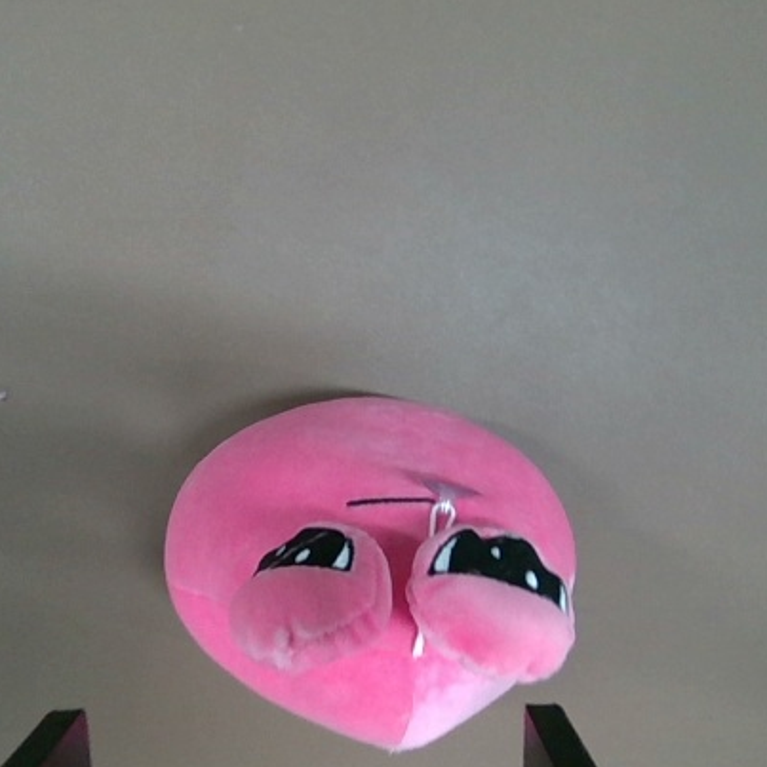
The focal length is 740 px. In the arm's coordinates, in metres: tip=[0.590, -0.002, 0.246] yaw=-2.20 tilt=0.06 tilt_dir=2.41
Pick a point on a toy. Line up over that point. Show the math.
Toy: pixel (372, 564)
Where the gripper would land: (319, 624)
Gap right in the image ≈ 0.017 m
Gap up in the image ≈ 0.010 m
Image right, in the arm's axes = (cos(yaw), sin(yaw)) = (cos(-2.20), sin(-2.20)) = (-0.589, -0.808)
Image up, in the arm's axes = (-sin(yaw), cos(yaw)) = (0.808, -0.589)
Move = gap right · image right + gap up · image up = 0.017 · (-0.589, -0.808) + 0.010 · (0.808, -0.589) = (-0.002, -0.020) m
New position = tip + move = (0.590, -0.002) + (-0.002, -0.020) = (0.588, -0.022) m
Length of the move = √((-0.002)² + (-0.020)²) = 0.02010 m
Already lined up (within 0.02 m)? 0.02010 ≥ 0.02, so no
